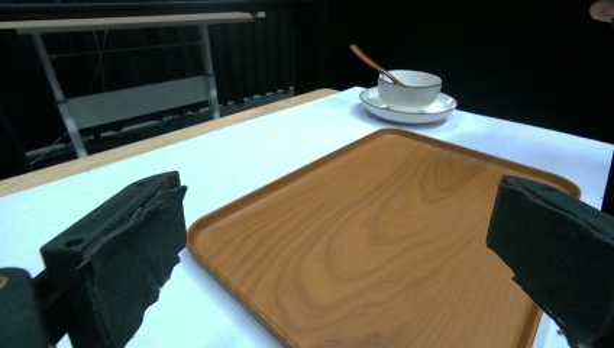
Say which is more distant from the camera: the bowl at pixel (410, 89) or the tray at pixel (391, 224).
the bowl
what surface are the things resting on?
they're on a white tabletop.
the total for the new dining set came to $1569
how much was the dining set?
$1569
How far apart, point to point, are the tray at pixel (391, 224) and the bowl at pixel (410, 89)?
12.1 inches
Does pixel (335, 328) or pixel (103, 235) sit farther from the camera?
pixel (335, 328)
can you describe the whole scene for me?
a brown wood-grain tray with rounded corners sits empty on a white surface, between two black gripper fingers. behind it there's a white bowl on a matching plate, with a reddish-brown utensil handle sticking out. the background is mostly dark, with a metal-legged table or frame off to the left.
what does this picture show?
an empty brown wood-grain tray on a white table, with a white bowl on a saucer behind it and dark gripper fingers at the sides.
